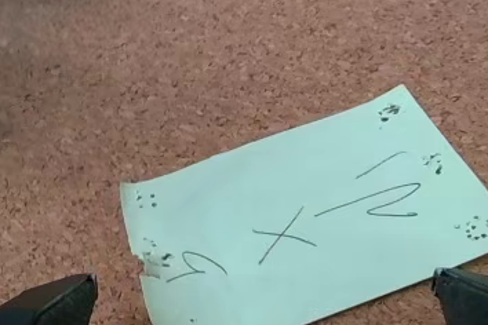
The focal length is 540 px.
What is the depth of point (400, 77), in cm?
13.7
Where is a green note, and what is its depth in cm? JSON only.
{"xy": [308, 233], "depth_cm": 11.9}
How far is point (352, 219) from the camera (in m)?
0.118
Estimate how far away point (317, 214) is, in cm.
12.1
